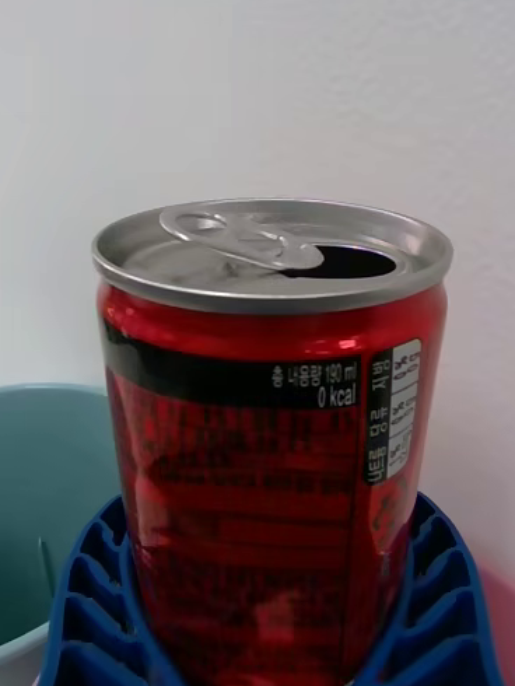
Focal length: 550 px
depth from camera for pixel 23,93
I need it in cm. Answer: about 26.0 cm
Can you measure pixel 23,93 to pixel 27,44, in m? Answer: about 0.023 m
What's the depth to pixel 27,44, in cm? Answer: about 24.8 cm
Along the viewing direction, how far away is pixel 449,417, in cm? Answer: about 19.5 cm
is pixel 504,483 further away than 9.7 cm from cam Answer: yes
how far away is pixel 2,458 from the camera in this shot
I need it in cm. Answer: about 30.4 cm
